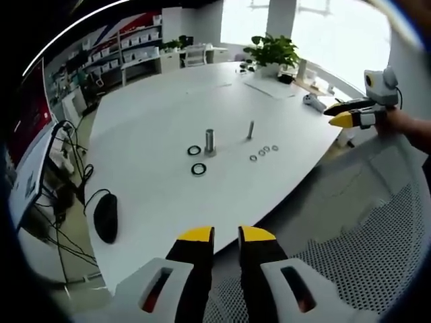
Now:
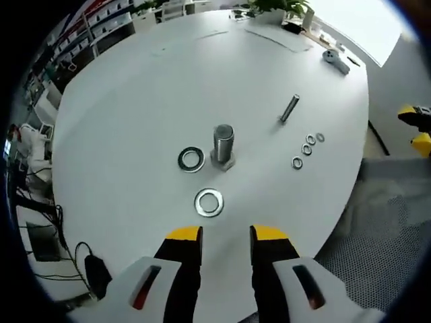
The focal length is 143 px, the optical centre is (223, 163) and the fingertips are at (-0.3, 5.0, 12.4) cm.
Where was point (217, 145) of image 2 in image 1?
[207, 140]
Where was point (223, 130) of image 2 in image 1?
[209, 130]
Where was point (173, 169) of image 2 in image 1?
[182, 154]
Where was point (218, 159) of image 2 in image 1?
[207, 149]
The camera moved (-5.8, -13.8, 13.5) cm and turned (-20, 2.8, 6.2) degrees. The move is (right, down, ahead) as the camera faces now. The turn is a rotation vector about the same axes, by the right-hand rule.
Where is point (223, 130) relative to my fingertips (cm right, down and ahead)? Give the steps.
In image 1: (209, 130)
Lens distortion: small
Corrected for the turn = (209, 130) rotated by (20, -2.8, -6.2) degrees = (192, 72)
Parallax in y = 72 - 130 = -58 px
Pixels from centre = 72 - 163 = -91 px
Depth = (focal length · move down - pixels from centre · move ahead) / parallax = (143 · (-13.8) - (-91) · 13.5) / (-58) = (-1973.4 - (-1228.5)) / (-58) = -744.9 / (-58) = 12.8 cm
Right of the camera = (x - centre x) · depth / focal length = (223 - 223) · 12.8 / 143 = 0.0 cm
Down from the camera = (y - centre y) · depth / focal length = (130 - 163) · 12.8 / 143 = -3.0 cm
From the fingertips = (right, down, depth) - fingertips = (0.0, -3.0, 12.8) - (-0.3, 5.0, 12.4) = (0.3, -8.0, 0.4) cm
If I closed now, would that point be between the fingertips? no
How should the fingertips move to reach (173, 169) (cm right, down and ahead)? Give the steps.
In image 1: (182, 154)
Lens distortion: small
Corrected for the turn = (182, 154) rotated by (20, -2.8, -6.2) degrees = (167, 106)
Parallax in y = 106 - 169 = -63 px
Pixels from centre = 106 - 163 = -57 px
Depth = (focal length · move down - pixels from centre · move ahead) / parallax = (143 · (-13.8) - (-57) · 13.5) / (-63) = (-1973.4 - (-769.5)) / (-63) = -1203.9 / (-63) = 19.1 cm
Right of the camera ≈ -7.0 cm
Down from the camera ≈ 0.9 cm
From the fingertips = (right, down, depth) - fingertips = (-7.0, 0.9, 19.1) - (-0.3, 5.0, 12.4) = (-6.7, -4.1, 6.7) cm
If I closed now, would that point be between the fingertips? no
